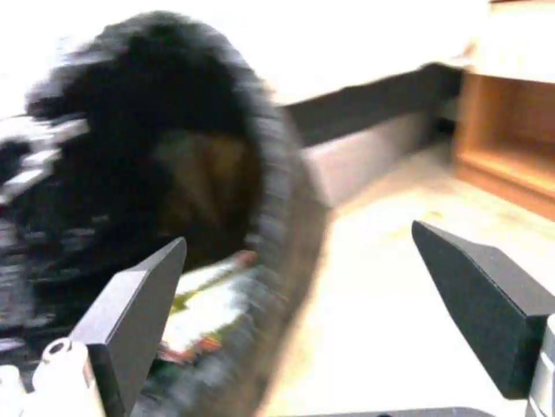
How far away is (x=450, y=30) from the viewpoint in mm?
843

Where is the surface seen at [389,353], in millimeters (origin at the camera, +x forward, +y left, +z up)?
(549, -215, -209)

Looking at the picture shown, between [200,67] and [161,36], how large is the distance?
1.57 inches

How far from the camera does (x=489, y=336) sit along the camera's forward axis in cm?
8.6

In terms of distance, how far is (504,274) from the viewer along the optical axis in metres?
0.086

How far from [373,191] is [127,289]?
39.29 inches

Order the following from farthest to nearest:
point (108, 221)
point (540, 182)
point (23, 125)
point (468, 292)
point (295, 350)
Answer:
1. point (540, 182)
2. point (295, 350)
3. point (108, 221)
4. point (23, 125)
5. point (468, 292)

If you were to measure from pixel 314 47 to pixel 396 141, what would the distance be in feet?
1.718

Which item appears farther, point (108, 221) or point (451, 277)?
point (108, 221)

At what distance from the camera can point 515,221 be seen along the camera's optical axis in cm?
80.6

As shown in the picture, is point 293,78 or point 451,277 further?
point 293,78

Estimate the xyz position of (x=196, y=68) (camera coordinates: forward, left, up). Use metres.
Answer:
(0.274, 0.077, 0.099)

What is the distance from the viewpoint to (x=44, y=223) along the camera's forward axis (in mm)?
311

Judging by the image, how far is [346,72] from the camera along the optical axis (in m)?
0.757

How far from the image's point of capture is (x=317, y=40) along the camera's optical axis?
0.684 meters

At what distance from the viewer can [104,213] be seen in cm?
35.7

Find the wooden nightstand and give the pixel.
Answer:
(509, 144)

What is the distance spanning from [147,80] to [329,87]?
0.563 m
